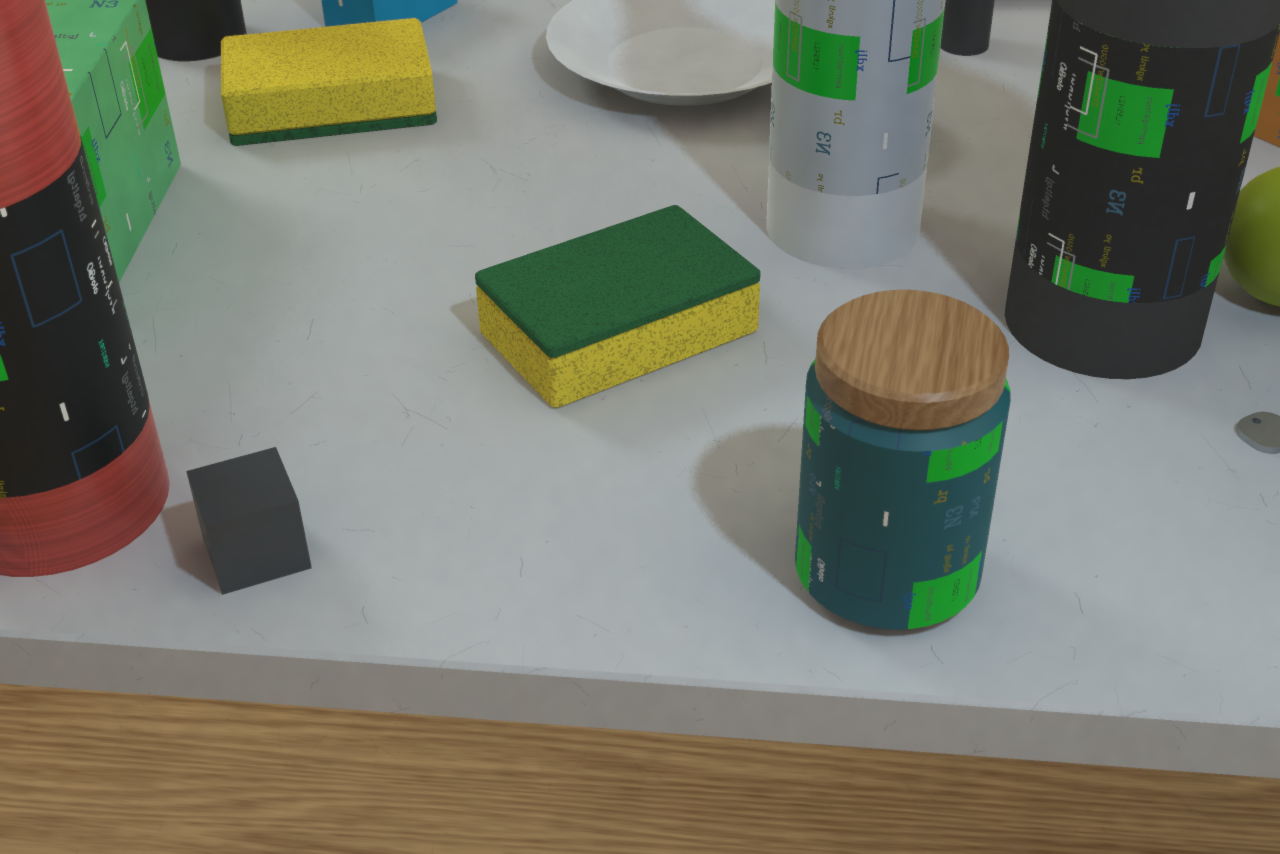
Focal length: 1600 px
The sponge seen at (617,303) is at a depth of 689 mm.
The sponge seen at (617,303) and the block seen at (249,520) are 190 mm apart.
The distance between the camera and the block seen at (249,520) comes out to 585 mm.
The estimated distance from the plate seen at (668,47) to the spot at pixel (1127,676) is 522 mm.
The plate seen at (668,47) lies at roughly 950 mm from the camera.
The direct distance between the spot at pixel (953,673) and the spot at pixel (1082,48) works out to 248 mm.
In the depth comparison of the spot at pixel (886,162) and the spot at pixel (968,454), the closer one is the spot at pixel (968,454).
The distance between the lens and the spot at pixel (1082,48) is 621 mm.
